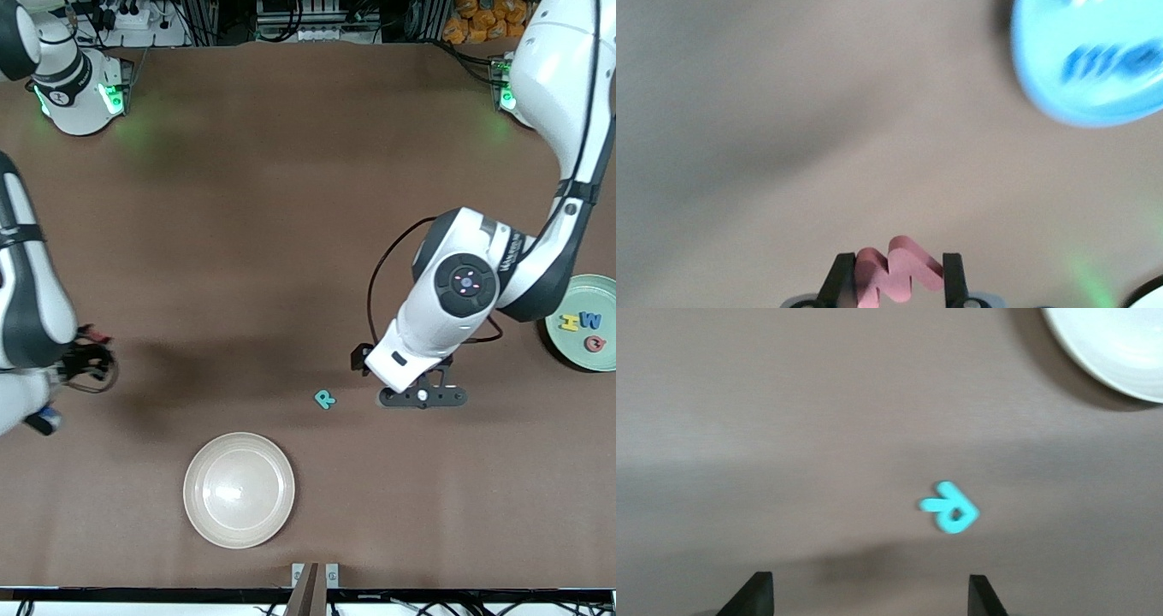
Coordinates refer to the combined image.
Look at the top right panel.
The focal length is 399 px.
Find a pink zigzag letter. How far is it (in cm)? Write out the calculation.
Position in the image: (896, 273)
Opposite edges: (855, 285), (934, 258)
Apparent size = sqrt((934 - 855)^2 + (285 - 258)^2) = 83 px
Actual size: about 3.1 cm
Depth = focal length * actual size / apparent size = 399 * 3.1 / 83 = 14.9 cm
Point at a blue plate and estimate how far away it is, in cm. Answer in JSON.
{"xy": [1137, 2], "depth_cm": 26.5}
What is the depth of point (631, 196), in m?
0.260
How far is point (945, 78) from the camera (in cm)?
26.6
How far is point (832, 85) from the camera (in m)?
0.248
